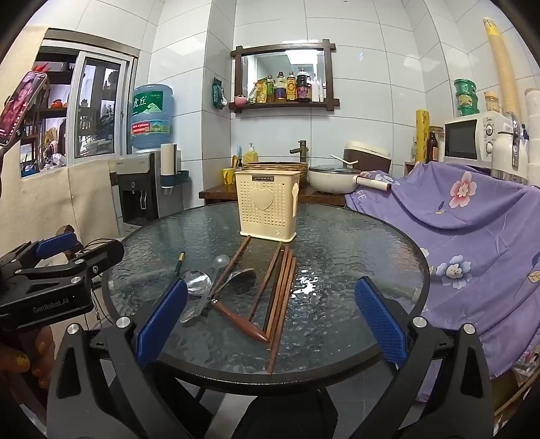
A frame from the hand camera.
How far from the brown wooden handle @ (246, 327) is the cream perforated utensil holder @ (267, 194)?
[1] 12.0 cm [2] 47.7 cm [3] 30.1 cm [4] 19.0 cm
[3]
30 cm wide hole, the cream perforated utensil holder @ (267, 194) pass or not
[1] No [2] Yes
[2]
Which one is more distant from the lens: the brown wooden chopstick @ (274, 258) or the brown wooden handle @ (246, 327)?
[1] the brown wooden chopstick [2] the brown wooden handle
[1]
how far away is the cream perforated utensil holder @ (267, 194) from the camera in this shot
[1] 96.8 cm [2] 45.7 cm [3] 10.1 cm [4] 21.5 cm
[2]
